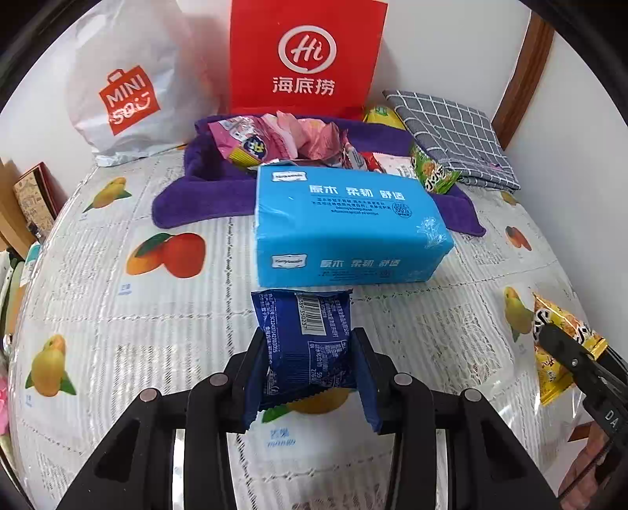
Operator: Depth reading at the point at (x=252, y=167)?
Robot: Judging by eye, the point at (x=252, y=167) is 21.7 cm from the camera.
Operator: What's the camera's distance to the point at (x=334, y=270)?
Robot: The point at (x=334, y=270) is at a depth of 17.7 cm.
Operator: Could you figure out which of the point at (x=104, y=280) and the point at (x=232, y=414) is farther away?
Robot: Of the two, the point at (x=104, y=280) and the point at (x=232, y=414), the farther is the point at (x=104, y=280).
